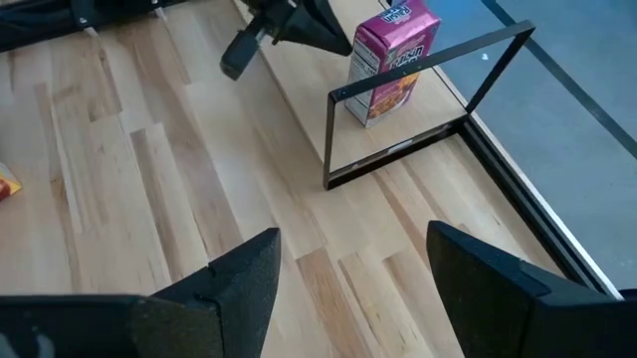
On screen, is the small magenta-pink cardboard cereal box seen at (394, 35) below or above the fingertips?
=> The small magenta-pink cardboard cereal box seen at (394, 35) appears above the fingertips in the picture.
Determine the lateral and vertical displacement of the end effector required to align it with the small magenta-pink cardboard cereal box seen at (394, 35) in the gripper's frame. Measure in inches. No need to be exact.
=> The sideways and vertical offset from the gripper's axis to the small magenta-pink cardboard cereal box seen at (394, 35) is 2 inches to the right and 3 inches up.
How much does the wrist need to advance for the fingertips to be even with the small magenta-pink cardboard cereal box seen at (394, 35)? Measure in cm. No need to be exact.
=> The fingertips would come level with the small magenta-pink cardboard cereal box seen at (394, 35) after a forward move of 22 centimeters.
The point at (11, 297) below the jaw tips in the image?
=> Yes.
